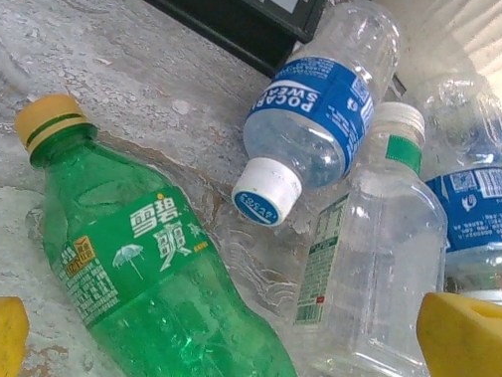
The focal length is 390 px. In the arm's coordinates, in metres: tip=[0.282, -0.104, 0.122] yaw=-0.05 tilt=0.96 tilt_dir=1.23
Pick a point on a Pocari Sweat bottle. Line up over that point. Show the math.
Pocari Sweat bottle: at (469, 170)
Going straight down, the gripper lands at: (164, 330)
Error right in the picture ≈ 0.182 m
Error up in the picture ≈ 0.093 m
Picture right, in the arm's axes = (cos(yaw), sin(yaw)) = (cos(-0.05), sin(-0.05)) = (0.999, -0.050)
Picture up, in the arm's axes = (-sin(yaw), cos(yaw)) = (0.050, 0.999)
Move = error right * picture right + error up * picture up = 0.182 * (0.999, -0.050) + 0.093 * (0.050, 0.999) = (0.186, 0.084) m
Target = tip + move = (0.282, -0.104) + (0.186, 0.084) = (0.468, -0.020) m
Length of the move = sqrt(0.186^2 + 0.084^2) = 0.204 m
Lined up before the move (within 0.02 m)? 0.204 >= 0.02, so no
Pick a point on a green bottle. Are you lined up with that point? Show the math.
Green bottle: at (135, 262)
Going straight down, the gripper lands at: (164, 330)
Error right in the picture ≈ -0.013 m
Error up in the picture ≈ 0.022 m
Picture right, in the arm's axes = (cos(yaw), sin(yaw)) = (cos(-0.05), sin(-0.05)) = (0.999, -0.050)
Picture up, in the arm's axes = (-sin(yaw), cos(yaw)) = (0.050, 0.999)
Move = error right * picture right + error up * picture up = -0.013 * (0.999, -0.050) + 0.022 * (0.050, 0.999) = (-0.012, 0.023) m
Target = tip + move = (0.282, -0.104) + (-0.012, 0.023) = (0.270, -0.081) m
Length of the move = sqrt((-0.012)^2 + 0.023^2) = 0.026 m
Lined up (within 0.02 m)? 0.026 >= 0.02, so no
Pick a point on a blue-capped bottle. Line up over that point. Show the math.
Blue-capped bottle: at (305, 127)
Going straight down, the gripper lands at: (164, 330)
Error right in the picture ≈ 0.063 m
Error up in the picture ≈ 0.094 m
Picture right, in the arm's axes = (cos(yaw), sin(yaw)) = (cos(-0.05), sin(-0.05)) = (0.999, -0.050)
Picture up, in the arm's axes = (-sin(yaw), cos(yaw)) = (0.050, 0.999)
Move = error right * picture right + error up * picture up = 0.063 * (0.999, -0.050) + 0.094 * (0.050, 0.999) = (0.068, 0.091) m
Target = tip + move = (0.282, -0.104) + (0.068, 0.091) = (0.350, -0.013) m
Length of the move = sqrt(0.068^2 + 0.091^2) = 0.114 m
Lined up before the move (within 0.02 m)? 0.114 >= 0.02, so no
